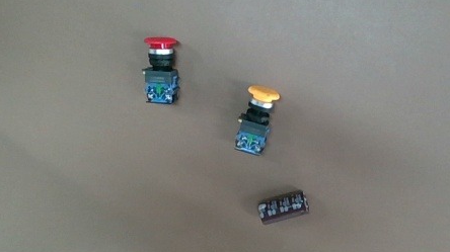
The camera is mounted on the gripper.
Suppose the frame gets spun around a half turn. Would the red-capped button located at (x=160, y=70) then be to the left or right of the yellow-capped button located at (x=258, y=118)? -> right
Nudge the red-capped button located at (x=160, y=70) a little leftward in the picture: are the yellow-capped button located at (x=258, y=118) and the red-capped button located at (x=160, y=70) then further apart or closer together? -> further apart
